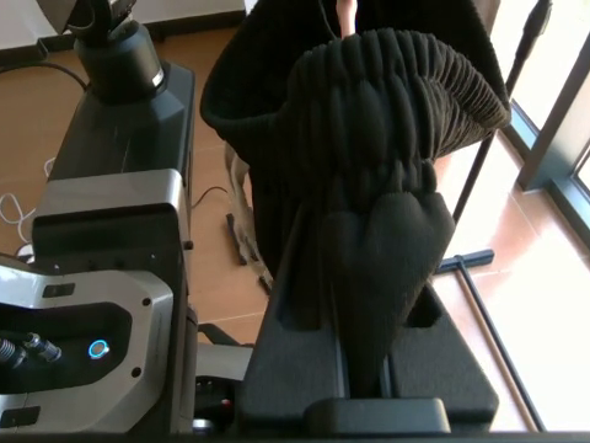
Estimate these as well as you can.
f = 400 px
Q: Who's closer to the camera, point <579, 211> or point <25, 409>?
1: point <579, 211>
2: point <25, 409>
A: 2: point <25, 409>
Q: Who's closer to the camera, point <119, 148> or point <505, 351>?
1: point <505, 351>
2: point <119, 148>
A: 2: point <119, 148>
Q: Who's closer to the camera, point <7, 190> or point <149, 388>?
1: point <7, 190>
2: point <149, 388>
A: 2: point <149, 388>
